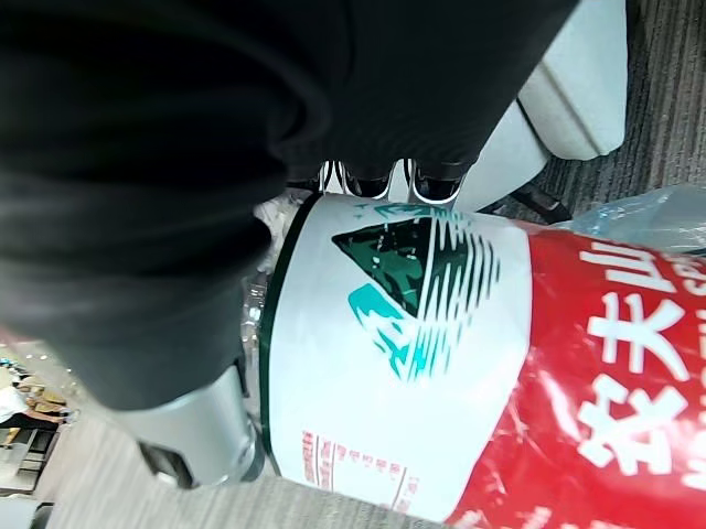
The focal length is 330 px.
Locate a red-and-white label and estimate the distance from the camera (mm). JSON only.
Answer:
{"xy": [440, 364], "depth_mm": 78}

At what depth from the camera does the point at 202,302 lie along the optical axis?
0.174 ft

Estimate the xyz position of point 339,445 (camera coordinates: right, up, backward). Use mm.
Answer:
(-1, -43, -86)

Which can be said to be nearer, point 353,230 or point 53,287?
point 53,287

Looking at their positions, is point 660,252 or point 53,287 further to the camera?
point 660,252

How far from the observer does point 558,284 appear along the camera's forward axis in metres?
0.084

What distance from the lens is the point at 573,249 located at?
92 mm

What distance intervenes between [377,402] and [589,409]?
0.047 metres

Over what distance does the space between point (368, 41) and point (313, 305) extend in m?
0.056

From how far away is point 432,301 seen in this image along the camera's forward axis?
0.265 ft

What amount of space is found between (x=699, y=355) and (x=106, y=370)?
0.398 feet

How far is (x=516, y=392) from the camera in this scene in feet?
0.252

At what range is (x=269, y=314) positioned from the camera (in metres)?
0.085

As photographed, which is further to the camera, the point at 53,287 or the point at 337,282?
the point at 337,282

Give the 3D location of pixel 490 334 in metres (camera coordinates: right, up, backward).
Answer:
(0.035, -0.013, -0.079)

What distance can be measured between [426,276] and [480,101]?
0.127 feet

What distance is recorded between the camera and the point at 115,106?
3.7 cm

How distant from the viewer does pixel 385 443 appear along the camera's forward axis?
83 mm
